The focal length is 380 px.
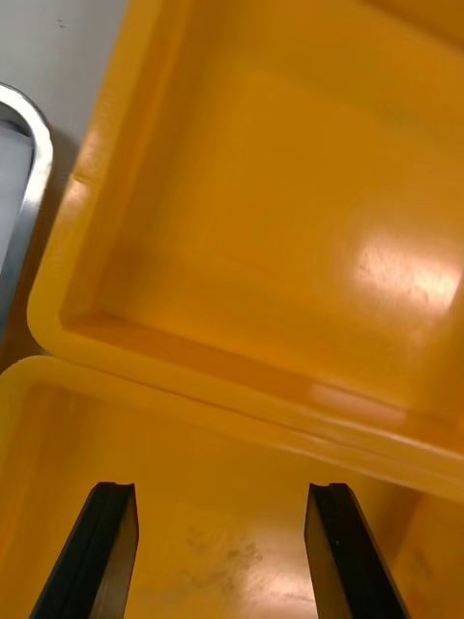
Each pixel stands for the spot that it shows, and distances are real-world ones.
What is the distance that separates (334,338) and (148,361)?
14.8 centimetres

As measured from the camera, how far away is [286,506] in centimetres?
29.7

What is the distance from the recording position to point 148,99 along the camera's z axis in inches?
9.29

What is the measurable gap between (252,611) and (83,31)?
44.1 centimetres

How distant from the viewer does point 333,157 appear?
27.1 centimetres

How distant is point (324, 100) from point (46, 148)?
187 millimetres

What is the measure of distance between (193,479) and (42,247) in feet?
0.643

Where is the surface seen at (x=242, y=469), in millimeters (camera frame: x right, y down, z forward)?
(14, 122, 289)

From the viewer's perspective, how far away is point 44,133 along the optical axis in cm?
21.8

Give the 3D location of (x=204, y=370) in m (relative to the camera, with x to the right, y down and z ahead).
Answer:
(-0.011, 0.035, 0.218)

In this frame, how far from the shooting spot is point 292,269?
0.276m

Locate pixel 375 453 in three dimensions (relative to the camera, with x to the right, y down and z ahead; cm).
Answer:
(9.2, 8.7, 22.9)

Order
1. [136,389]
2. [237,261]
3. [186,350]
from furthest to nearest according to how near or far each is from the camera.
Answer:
[237,261], [186,350], [136,389]

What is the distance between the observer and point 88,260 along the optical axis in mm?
222

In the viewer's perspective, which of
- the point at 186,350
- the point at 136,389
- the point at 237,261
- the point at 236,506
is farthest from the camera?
the point at 236,506

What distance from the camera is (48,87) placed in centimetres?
24.3

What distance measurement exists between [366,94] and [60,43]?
0.685 feet

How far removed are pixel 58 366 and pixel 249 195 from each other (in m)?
0.165

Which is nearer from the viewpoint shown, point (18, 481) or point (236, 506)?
point (18, 481)

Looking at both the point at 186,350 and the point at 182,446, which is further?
the point at 182,446

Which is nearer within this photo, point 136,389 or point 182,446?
point 136,389

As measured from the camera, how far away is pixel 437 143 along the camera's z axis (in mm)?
280

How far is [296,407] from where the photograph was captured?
221mm
